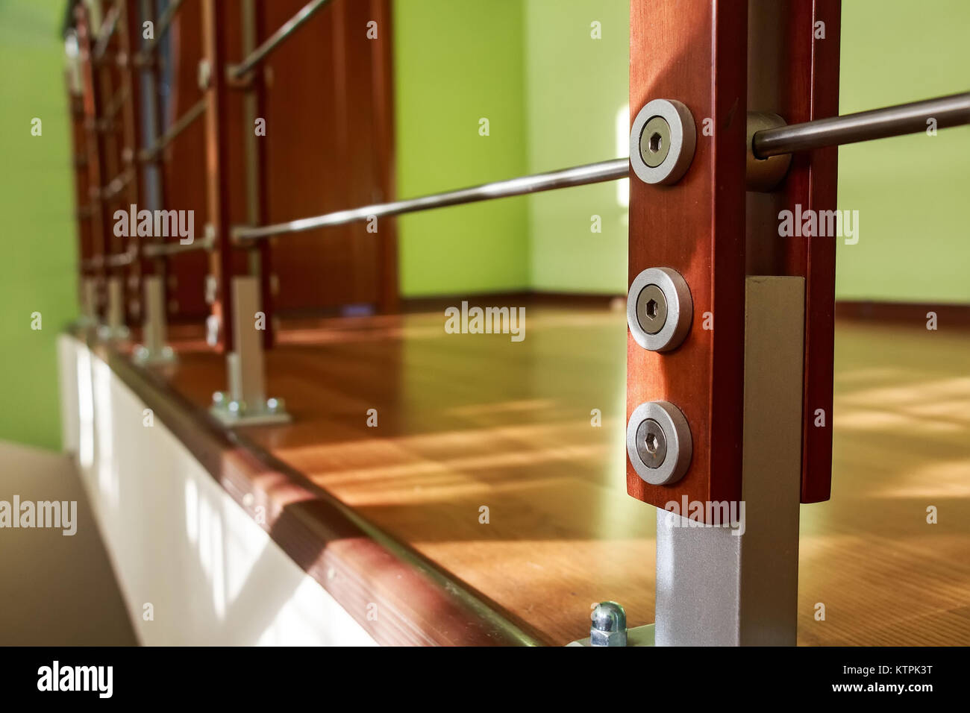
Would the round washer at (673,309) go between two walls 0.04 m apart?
Yes.
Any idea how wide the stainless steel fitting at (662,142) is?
Approximately 0.030 m.
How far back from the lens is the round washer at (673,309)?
Approximately 0.449 m.
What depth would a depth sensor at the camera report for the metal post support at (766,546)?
Approximately 0.462 m.
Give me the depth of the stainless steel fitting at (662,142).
Approximately 0.453 m.
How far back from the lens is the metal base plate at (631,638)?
Approximately 0.529 m.
